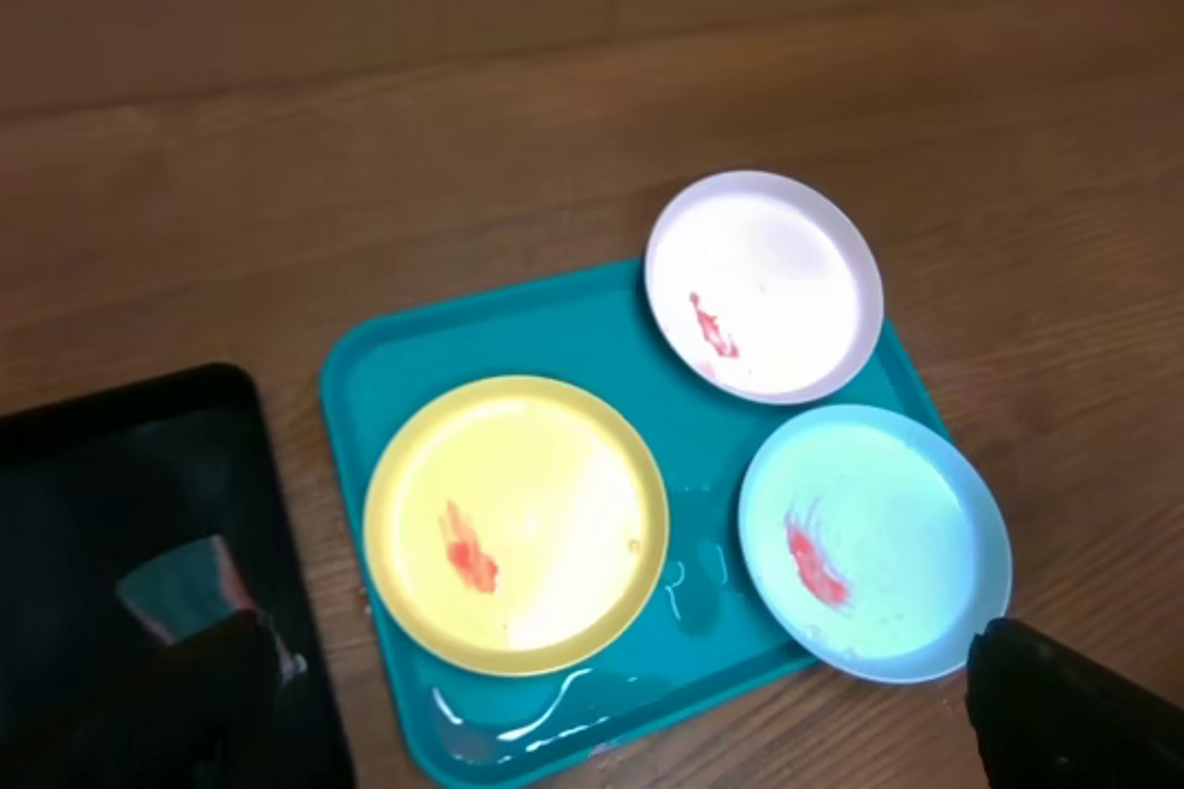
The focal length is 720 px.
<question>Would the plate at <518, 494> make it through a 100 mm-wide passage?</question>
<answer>Nope</answer>
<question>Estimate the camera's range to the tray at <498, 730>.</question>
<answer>412 mm</answer>
